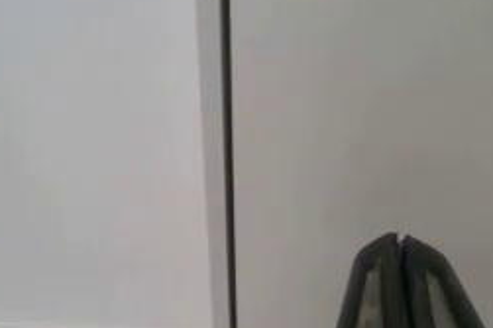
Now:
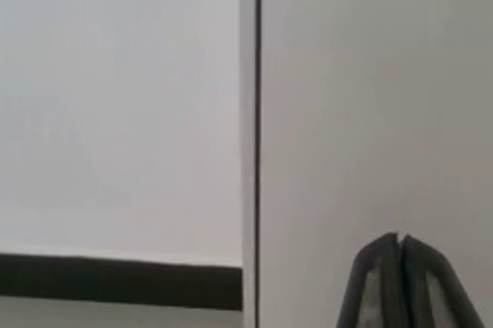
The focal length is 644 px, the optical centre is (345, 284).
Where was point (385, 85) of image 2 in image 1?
[395, 209]
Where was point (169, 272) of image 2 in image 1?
out of view
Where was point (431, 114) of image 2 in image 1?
[457, 244]
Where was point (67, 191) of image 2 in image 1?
[23, 264]
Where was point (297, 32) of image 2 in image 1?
[270, 145]
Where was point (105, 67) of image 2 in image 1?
[59, 128]
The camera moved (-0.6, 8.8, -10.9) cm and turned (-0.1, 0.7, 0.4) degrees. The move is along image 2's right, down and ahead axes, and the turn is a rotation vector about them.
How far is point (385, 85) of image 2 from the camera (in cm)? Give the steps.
In image 1: (395, 209)
Lens distortion: small
With the camera's turn undone = (395, 209) rotated by (0.1, -0.7, -0.4) degrees = (387, 208)
Parallax in y = 208 − 85 = 123 px
Pixels from centre = 208 − 284 = -76 px
Depth = (focal length × move down − pixels from centre × move ahead) / parallax = (644 × 8.8 − (-76) × (-10.9)) / 123 = (5667.2 − 828.4) / 123 = 4838.8 / 123 = 39.3 cm
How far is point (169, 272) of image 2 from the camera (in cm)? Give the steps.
In image 1: out of view, so can't triangulate
Depth ≈ 80.6 cm
